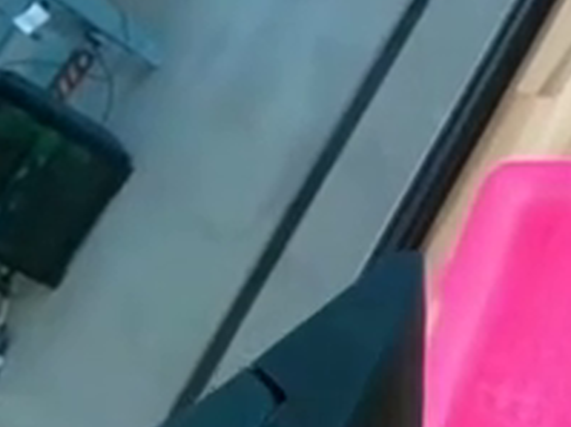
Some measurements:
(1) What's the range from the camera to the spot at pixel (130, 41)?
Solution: ~10.9 feet.
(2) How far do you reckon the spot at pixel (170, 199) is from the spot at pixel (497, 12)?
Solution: ~3.8 feet.
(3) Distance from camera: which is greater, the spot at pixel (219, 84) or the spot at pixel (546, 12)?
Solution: The spot at pixel (219, 84).
